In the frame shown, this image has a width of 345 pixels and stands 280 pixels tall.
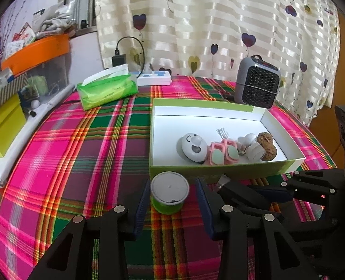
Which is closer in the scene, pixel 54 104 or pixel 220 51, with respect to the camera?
pixel 54 104

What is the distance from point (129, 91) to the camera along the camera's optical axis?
0.30 metres

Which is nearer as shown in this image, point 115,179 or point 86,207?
point 86,207

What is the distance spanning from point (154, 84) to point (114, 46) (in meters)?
0.22

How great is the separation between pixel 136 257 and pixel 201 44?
0.57 m

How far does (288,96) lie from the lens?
63.8 cm

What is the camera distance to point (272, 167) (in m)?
0.15

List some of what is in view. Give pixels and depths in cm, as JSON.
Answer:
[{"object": "white earbud case", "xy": [253, 149], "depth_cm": 17.6}, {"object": "green-and-white box", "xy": [222, 168], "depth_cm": 13.7}, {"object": "grey heater", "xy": [256, 82], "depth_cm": 27.5}, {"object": "panda-faced gadget", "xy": [193, 146], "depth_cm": 17.4}, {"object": "white lid", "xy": [169, 193], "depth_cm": 11.4}]

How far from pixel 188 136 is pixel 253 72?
9.32 inches

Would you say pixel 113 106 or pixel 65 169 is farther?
pixel 113 106

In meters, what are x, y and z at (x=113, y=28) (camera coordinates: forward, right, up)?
(0.342, -0.196, 0.378)

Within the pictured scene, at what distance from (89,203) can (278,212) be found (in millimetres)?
226

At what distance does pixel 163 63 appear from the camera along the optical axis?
0.46 m

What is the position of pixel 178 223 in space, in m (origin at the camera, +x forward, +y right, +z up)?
(0.122, 0.005, -0.081)

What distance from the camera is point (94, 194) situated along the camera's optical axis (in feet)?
0.45

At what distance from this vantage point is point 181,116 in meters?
0.26

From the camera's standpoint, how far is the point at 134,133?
22.0cm

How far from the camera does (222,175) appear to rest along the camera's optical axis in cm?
13.8
